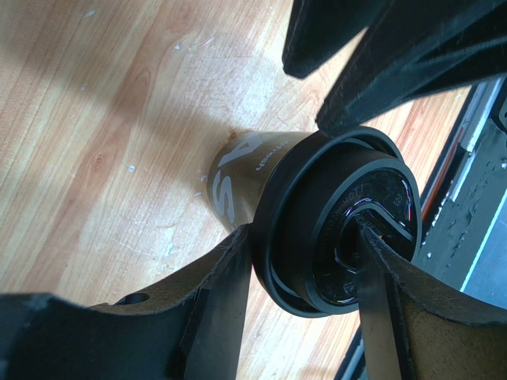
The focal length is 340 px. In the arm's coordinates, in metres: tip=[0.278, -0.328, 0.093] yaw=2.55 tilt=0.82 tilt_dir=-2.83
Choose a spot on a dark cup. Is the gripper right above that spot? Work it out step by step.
Dark cup: at (240, 170)
Going straight down, the gripper lands at: (303, 236)
Error right in the picture: about -0.013 m
Error up in the picture: about 0.024 m
Picture right, in the arm's axes = (cos(yaw), sin(yaw)) = (cos(2.55), sin(2.55)) = (-0.830, 0.558)
Picture up, in the arm's axes = (-sin(yaw), cos(yaw)) = (-0.558, -0.830)
Move = error right * picture right + error up * picture up = -0.013 * (-0.830, 0.558) + 0.024 * (-0.558, -0.830) = (-0.003, -0.027) m
Goal = tip + move = (0.278, -0.328) + (-0.003, -0.027) = (0.275, -0.355) m
Length of the move = sqrt((-0.003)^2 + (-0.027)^2) = 0.027 m
Lined up (within 0.02 m)? 0.027 >= 0.02, so no
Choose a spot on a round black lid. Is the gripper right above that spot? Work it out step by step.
Round black lid: at (311, 238)
Going straight down, the gripper lands at: (303, 236)
Error right in the picture: about -0.013 m, after correcting for the viewing angle (in raw pixels, the point is right of the landing spot)
Error up in the picture: about 0.010 m
Picture right, in the arm's axes = (cos(yaw), sin(yaw)) = (cos(2.55), sin(2.55)) = (-0.830, 0.558)
Picture up, in the arm's axes = (-sin(yaw), cos(yaw)) = (-0.558, -0.830)
Move = error right * picture right + error up * picture up = -0.013 * (-0.830, 0.558) + 0.010 * (-0.558, -0.830) = (0.005, -0.016) m
Goal = tip + move = (0.278, -0.328) + (0.005, -0.016) = (0.283, -0.344) m
Length of the move = sqrt(0.005^2 + (-0.016)^2) = 0.017 m
Lined up (within 0.02 m)? 0.017 < 0.02, so yes
